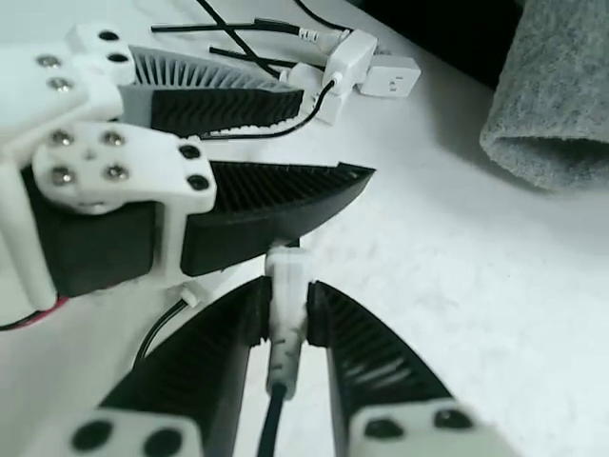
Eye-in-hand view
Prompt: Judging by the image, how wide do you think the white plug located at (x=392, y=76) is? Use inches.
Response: 1.8 inches.

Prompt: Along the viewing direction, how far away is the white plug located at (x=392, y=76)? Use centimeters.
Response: 36.2 centimeters.

